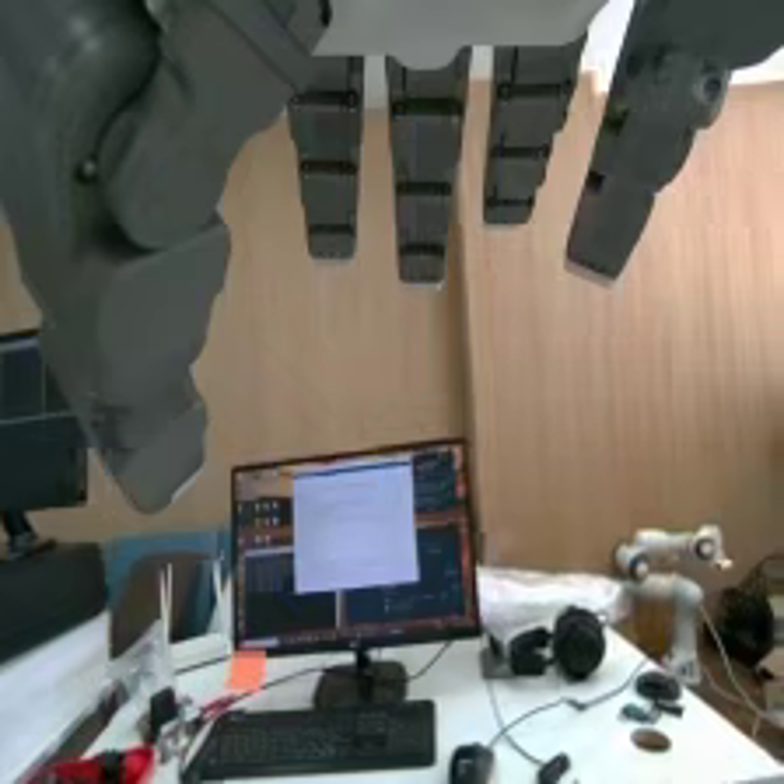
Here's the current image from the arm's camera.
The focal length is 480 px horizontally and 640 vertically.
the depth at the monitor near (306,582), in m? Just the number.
1.05
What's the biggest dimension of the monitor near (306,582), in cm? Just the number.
53
